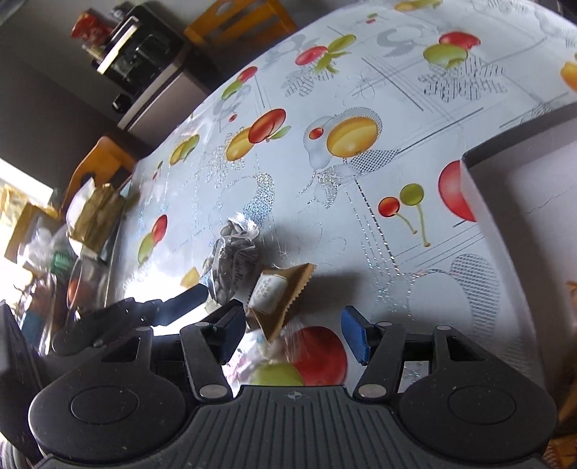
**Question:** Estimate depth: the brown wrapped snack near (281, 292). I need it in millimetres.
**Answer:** 184 mm

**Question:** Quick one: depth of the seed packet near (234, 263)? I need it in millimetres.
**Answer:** 221 mm

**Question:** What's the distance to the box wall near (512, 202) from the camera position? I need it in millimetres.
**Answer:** 134 mm

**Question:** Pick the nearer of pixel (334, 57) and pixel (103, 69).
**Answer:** pixel (334, 57)

